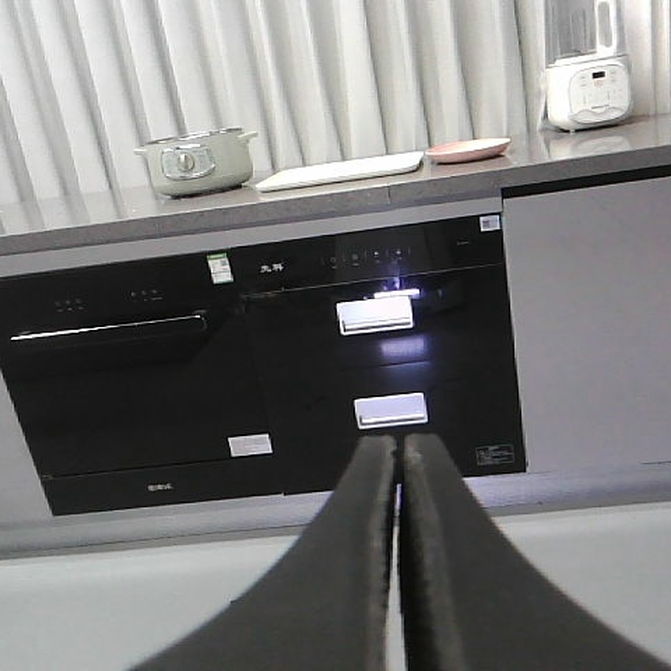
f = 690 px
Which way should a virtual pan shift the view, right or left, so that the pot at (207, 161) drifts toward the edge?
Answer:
right
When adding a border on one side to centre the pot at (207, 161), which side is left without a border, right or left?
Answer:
right
